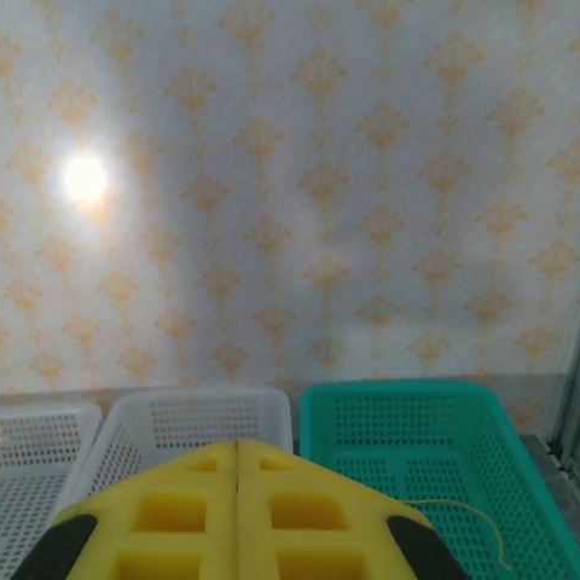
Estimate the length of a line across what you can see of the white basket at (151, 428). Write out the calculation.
Actual size ≈ 27.5 cm
Opposite edges: (92, 450), (289, 404)
Apparent size = √((289 - 92)² + (450 - 404)²) = 202 px
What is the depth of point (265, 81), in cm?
52.3
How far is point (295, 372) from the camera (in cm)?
70.1
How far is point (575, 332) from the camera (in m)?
0.63
